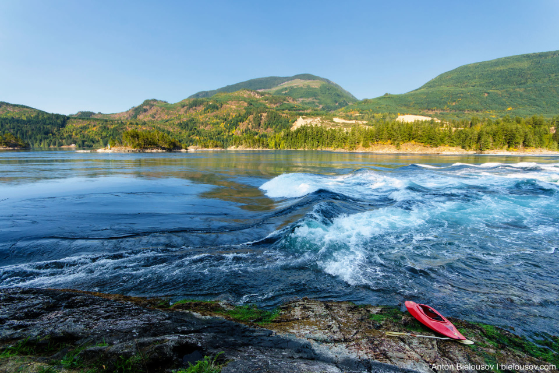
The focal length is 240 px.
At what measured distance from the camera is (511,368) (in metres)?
3.39

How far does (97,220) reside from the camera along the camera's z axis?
11203mm

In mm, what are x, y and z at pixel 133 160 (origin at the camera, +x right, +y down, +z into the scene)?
(-34706, -6165, 57688)

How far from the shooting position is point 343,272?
666cm

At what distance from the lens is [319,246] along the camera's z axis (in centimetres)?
845

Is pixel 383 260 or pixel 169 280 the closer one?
pixel 169 280

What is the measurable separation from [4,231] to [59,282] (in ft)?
20.7

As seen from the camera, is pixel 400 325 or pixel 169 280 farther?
pixel 169 280

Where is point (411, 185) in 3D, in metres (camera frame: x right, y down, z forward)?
(10.66, -0.12, 19.59)

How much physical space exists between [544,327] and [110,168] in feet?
151

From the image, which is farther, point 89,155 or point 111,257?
point 89,155

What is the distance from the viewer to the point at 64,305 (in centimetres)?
415

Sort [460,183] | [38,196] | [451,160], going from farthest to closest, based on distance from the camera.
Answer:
[451,160], [460,183], [38,196]

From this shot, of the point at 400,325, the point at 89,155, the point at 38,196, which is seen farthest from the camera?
the point at 89,155

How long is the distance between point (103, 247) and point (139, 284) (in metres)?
3.36

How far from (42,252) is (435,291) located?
37.6ft

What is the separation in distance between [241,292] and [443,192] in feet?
58.6

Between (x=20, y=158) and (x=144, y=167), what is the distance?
41921mm

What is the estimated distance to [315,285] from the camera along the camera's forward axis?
19.9ft

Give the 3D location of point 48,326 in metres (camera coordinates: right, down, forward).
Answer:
(-3.25, 1.96, 3.41)

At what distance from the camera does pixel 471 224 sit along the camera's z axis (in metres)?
11.0

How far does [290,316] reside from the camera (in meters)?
4.61

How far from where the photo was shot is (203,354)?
304cm
